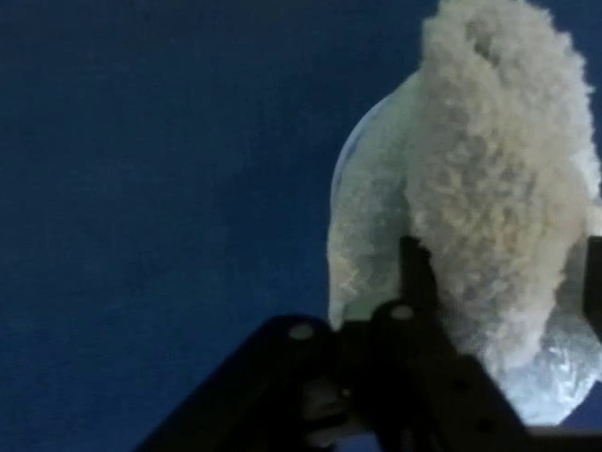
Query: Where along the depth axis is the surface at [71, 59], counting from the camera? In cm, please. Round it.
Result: Looks like 28 centimeters.
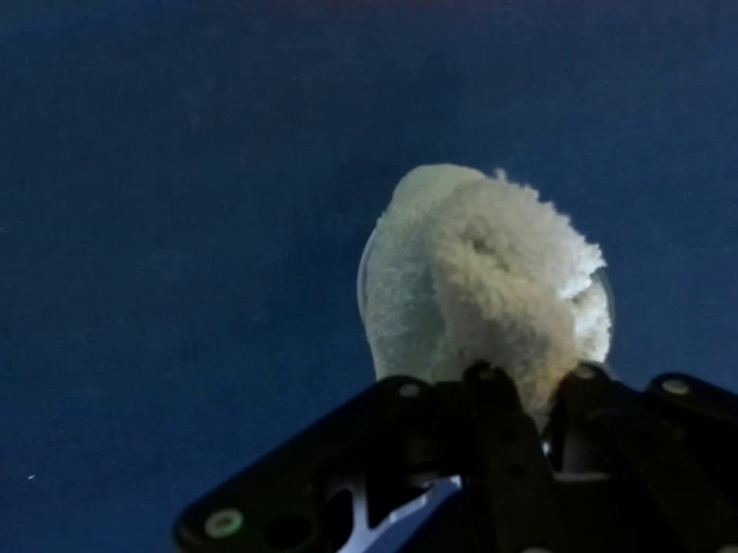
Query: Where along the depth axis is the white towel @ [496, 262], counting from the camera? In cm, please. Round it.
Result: Looks like 14 centimeters.
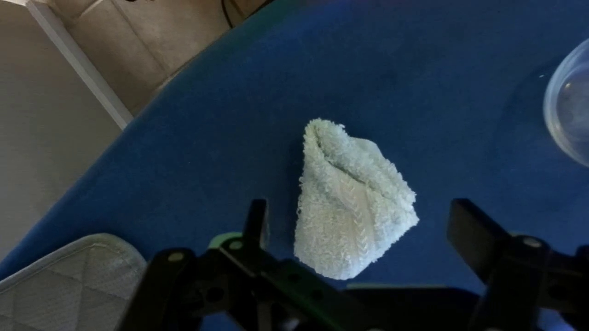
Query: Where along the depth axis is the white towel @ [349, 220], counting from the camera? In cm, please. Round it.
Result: Looks like 22 centimeters.
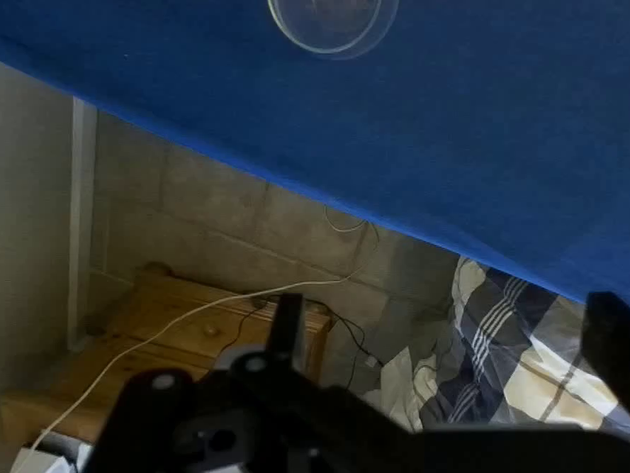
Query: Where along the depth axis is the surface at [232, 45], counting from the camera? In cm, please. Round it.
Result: Looks like 46 centimeters.
